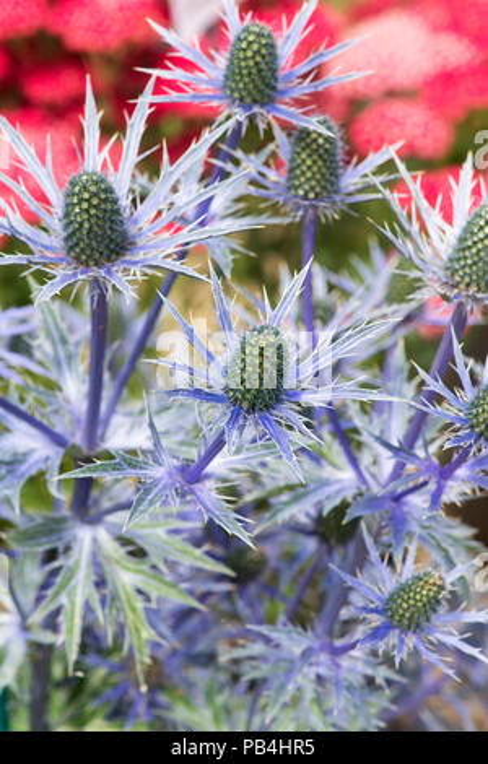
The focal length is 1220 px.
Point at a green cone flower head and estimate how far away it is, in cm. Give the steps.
Pixel: (93, 221)
Edges: (87, 173), (100, 265)
Size in the image = sqrt((100 - 87)**2 + (265 - 173)**2) = 93 px
True size ~ 3.0 cm
Distance = focal length * true size / size in the image = 1220 * 3.0 / 93 = 39.4 cm
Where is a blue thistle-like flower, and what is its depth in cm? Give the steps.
Pixel: (316, 173)
Edges: (243, 163), (387, 176)
Size in the image = sqrt((387 - 243)**2 + (176 - 163)**2) = 145 px
True size ~ 5.1 cm
Distance = focal length * true size / size in the image = 1220 * 5.1 / 145 = 42.9 cm
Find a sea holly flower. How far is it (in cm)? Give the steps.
Pixel: (269, 371)
Edges: (156, 361), (374, 390)
Size in the image = sqrt((374 - 156)**2 + (390 - 361)**2) = 220 px
True size ~ 6.5 cm
Distance = focal length * true size / size in the image = 1220 * 6.5 / 220 = 36.0 cm
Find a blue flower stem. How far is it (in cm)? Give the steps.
Pixel: (169, 282)
Edges: (101, 431), (241, 125)
Size in the image = sqrt((241 - 101)**2 + (431 - 125)**2) = 337 px
True size ~ 11.6 cm
Distance = focal length * true size / size in the image = 1220 * 11.6 / 337 = 42.0 cm
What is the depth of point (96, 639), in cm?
54.7
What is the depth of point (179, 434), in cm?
46.3
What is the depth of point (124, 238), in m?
0.394
